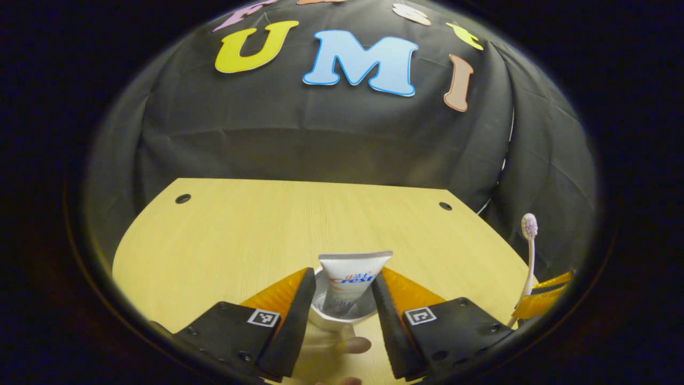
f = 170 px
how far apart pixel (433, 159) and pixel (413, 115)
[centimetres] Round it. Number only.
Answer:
20
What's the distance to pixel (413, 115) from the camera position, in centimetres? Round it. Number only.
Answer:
48
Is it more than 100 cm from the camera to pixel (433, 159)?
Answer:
No
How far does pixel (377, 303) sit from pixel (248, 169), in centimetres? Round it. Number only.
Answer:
58
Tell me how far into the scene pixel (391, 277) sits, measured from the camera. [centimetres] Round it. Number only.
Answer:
12
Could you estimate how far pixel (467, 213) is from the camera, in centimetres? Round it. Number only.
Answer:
53
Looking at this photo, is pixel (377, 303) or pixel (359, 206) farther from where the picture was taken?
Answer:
pixel (359, 206)
